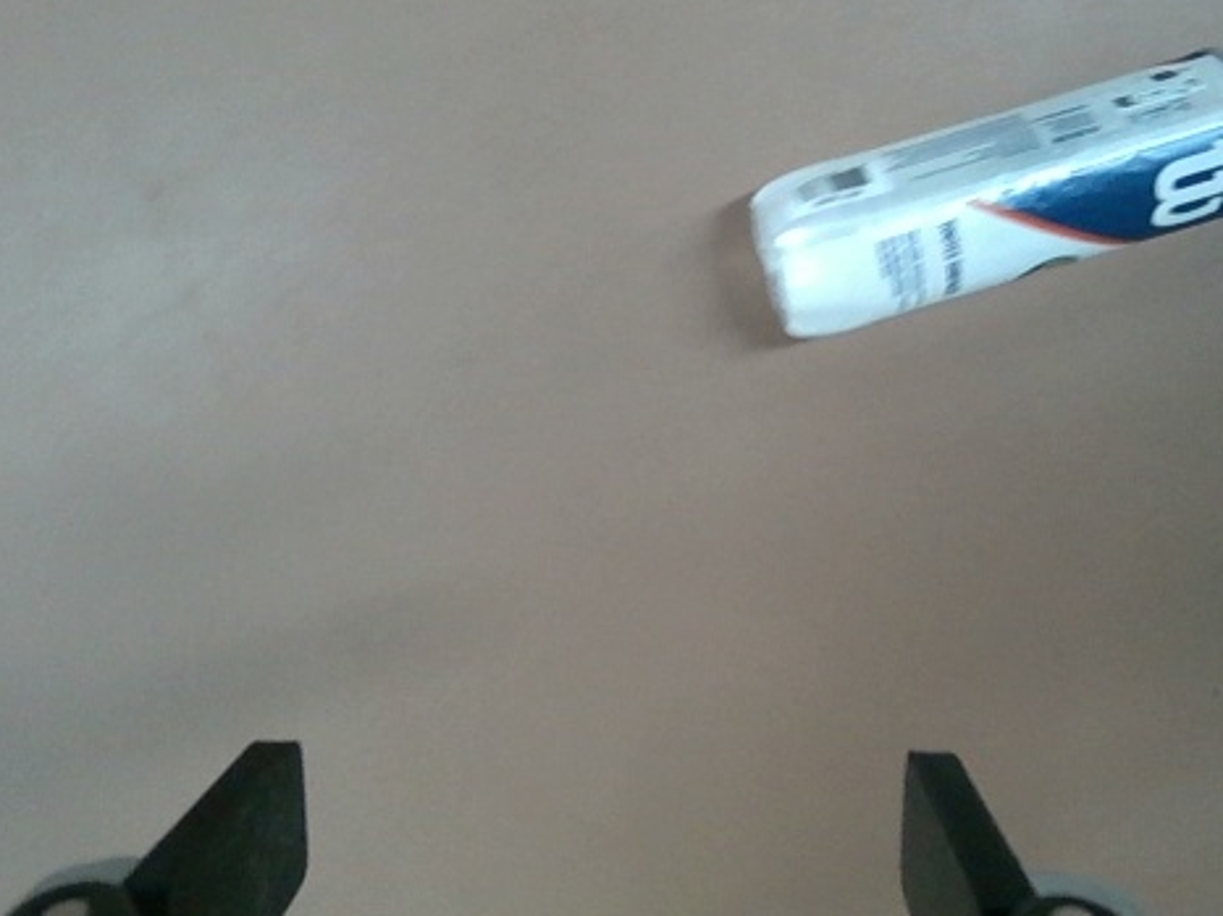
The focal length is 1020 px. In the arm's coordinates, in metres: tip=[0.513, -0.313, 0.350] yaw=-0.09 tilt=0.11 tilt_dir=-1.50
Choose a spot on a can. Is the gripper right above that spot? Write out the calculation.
Can: at (1014, 195)
Going straight down, the gripper lands at: (635, 407)
Error right in the picture: about 0.161 m
Error up in the picture: about 0.099 m
Picture right, in the arm's axes = (cos(yaw), sin(yaw)) = (cos(-0.09), sin(-0.09)) = (0.996, -0.090)
Picture up, in the arm's axes = (-sin(yaw), cos(yaw)) = (0.090, 0.996)
Move = error right * picture right + error up * picture up = 0.161 * (0.996, -0.090) + 0.099 * (0.090, 0.996) = (0.169, 0.084) m
Target = tip + move = (0.513, -0.313) + (0.169, 0.084) = (0.682, -0.229) m
Length of the move = sqrt(0.169^2 + 0.084^2) = 0.189 m
Lined up (within 0.02 m)? 0.189 >= 0.02, so no
